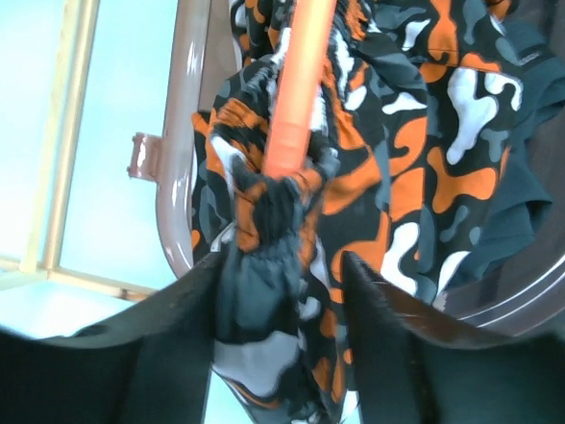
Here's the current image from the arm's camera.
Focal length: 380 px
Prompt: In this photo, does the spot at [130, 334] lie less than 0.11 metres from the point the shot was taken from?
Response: yep

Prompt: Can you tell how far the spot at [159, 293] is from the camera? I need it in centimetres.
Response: around 10.0 centimetres

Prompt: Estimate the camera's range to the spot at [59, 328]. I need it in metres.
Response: around 0.435 metres

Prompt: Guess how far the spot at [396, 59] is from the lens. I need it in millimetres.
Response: around 180 millimetres

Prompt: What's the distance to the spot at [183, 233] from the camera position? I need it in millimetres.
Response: around 302 millimetres

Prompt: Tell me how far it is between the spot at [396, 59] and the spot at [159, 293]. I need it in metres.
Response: around 0.153 metres

